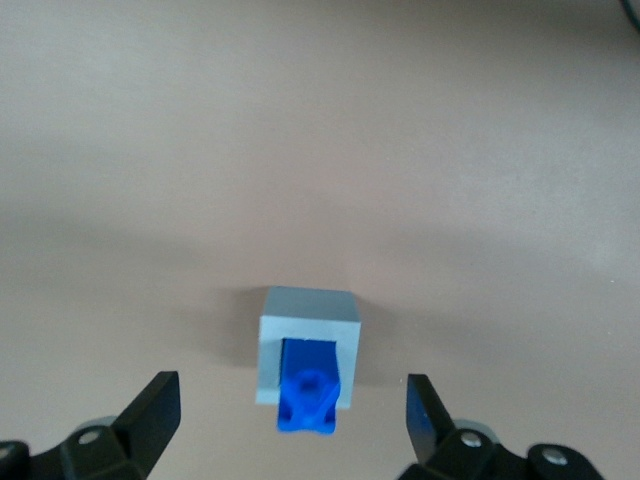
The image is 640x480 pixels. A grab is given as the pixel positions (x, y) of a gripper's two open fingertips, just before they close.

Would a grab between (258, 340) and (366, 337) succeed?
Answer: No

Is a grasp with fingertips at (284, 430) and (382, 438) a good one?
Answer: No

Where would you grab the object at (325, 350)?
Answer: [[254, 393], [357, 398]]

